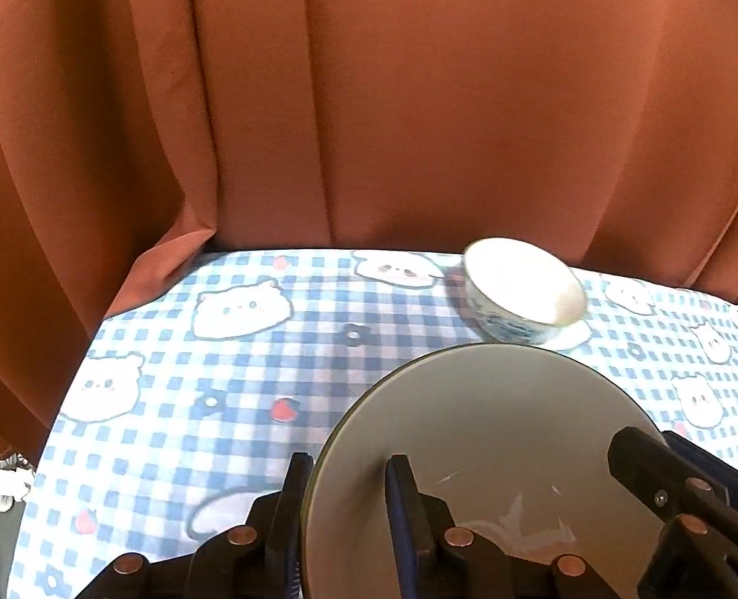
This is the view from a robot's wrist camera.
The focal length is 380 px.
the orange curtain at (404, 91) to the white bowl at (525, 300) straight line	0.241 m
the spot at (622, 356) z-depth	0.363 m
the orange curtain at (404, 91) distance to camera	0.318 m
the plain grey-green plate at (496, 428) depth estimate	0.119 m
